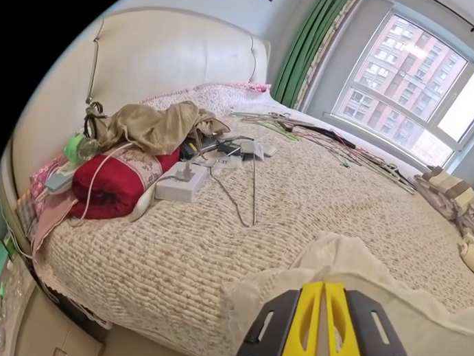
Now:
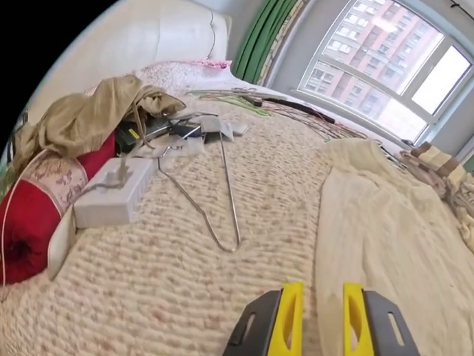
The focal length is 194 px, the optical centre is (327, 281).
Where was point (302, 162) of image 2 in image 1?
[312, 180]
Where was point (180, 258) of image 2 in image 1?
[218, 223]
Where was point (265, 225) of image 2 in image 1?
[271, 216]
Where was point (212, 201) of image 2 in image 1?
[242, 199]
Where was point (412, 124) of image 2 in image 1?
[438, 151]
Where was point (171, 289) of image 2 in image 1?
[211, 236]
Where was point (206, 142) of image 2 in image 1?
[243, 160]
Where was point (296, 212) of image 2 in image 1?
[294, 210]
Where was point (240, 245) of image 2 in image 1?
[254, 224]
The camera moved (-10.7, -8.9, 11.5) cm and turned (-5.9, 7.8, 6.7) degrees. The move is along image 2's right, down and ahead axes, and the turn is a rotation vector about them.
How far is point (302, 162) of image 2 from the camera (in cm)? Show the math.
In image 1: (312, 180)
Lens distortion: too large to triangulate
Estimated depth: about 42.9 cm
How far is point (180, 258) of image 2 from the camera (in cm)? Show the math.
In image 1: (218, 223)
Lens distortion: too large to triangulate
Estimated depth: about 16.6 cm
